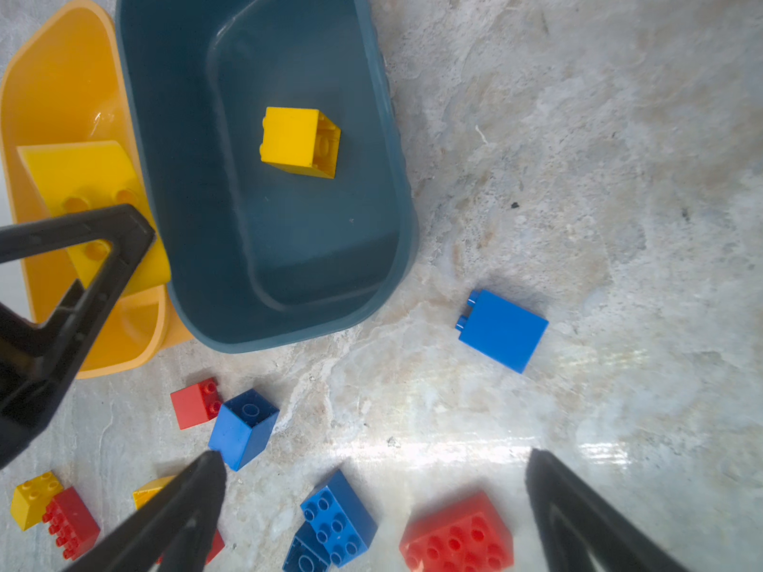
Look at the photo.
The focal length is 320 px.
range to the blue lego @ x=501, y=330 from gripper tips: 5 inches
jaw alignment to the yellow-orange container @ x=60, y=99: 11 inches left, 4 inches up
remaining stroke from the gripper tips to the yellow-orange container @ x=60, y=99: 10 inches
